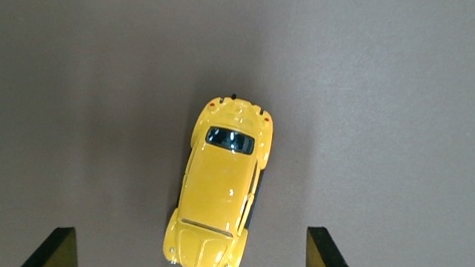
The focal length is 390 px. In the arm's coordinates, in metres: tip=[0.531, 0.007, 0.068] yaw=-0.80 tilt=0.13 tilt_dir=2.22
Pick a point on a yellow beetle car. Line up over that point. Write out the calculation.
Yellow beetle car: at (206, 234)
Going straight down, the gripper lands at: (208, 197)
Gap right in the picture ≈ -0.003 m
Gap up in the picture ≈ -0.023 m
Picture right, in the arm's axes = (cos(yaw), sin(yaw)) = (cos(-0.80), sin(-0.80)) = (0.697, -0.717)
Picture up, in the arm's axes = (-sin(yaw), cos(yaw)) = (0.717, 0.697)
Move = gap right * picture right + gap up * picture up = -0.003 * (0.697, -0.717) + (-0.023) * (0.717, 0.697) = (-0.019, -0.014) m
Target = tip + move = (0.531, 0.007) + (-0.019, -0.014) = (0.512, -0.007) m
Distance to move = sqrt((-0.019)^2 + (-0.014)^2) = 0.024 m
Already lined up (within 0.02 m)? 0.024 >= 0.02, so no
